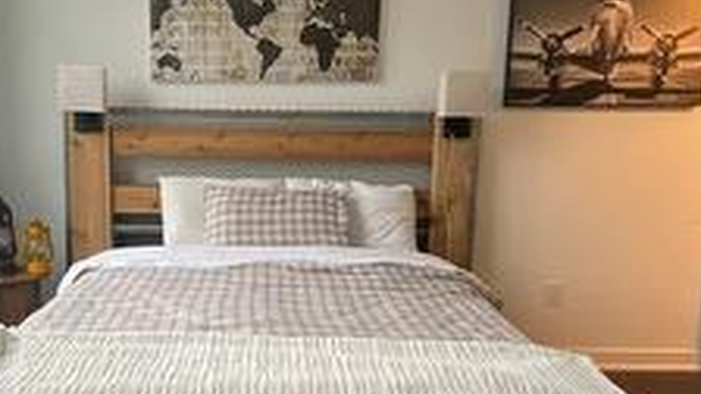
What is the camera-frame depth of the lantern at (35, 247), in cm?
310.9
